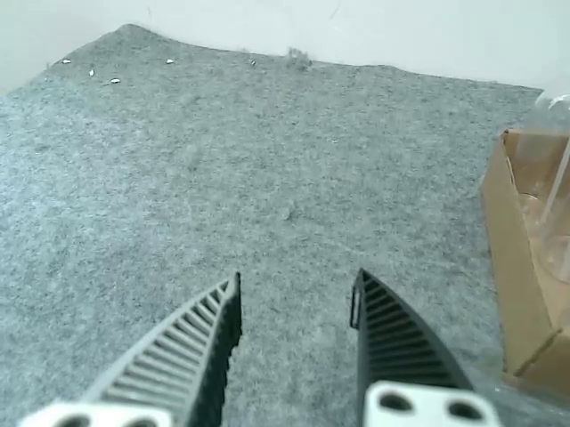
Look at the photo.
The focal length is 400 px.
the surface at 385,353 z-depth ... 0.107 m
the surface at 240,396 vs the surface at 33,293 closest ... The surface at 240,396
the surface at 150,90 range from camera ... 0.464 m
closest between the surface at 204,251 and the surface at 57,379 ... The surface at 57,379
sensor-to-surface at 249,374 distance ... 0.240 m
d(the surface at 150,90, the surface at 57,379) ... 0.331 m
